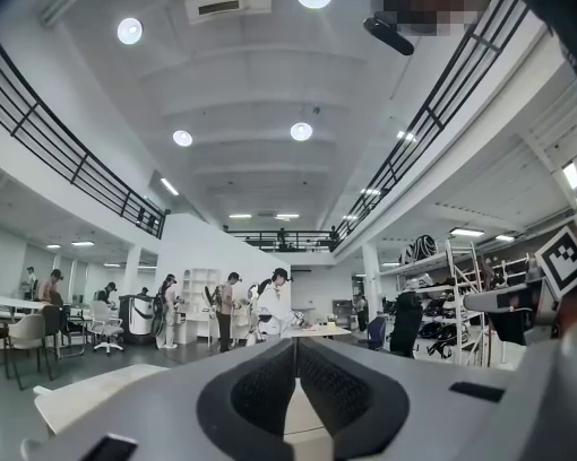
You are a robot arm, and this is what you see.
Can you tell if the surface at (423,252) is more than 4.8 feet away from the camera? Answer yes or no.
Yes
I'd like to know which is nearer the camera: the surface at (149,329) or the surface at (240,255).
The surface at (149,329)
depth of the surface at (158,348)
8.0 feet
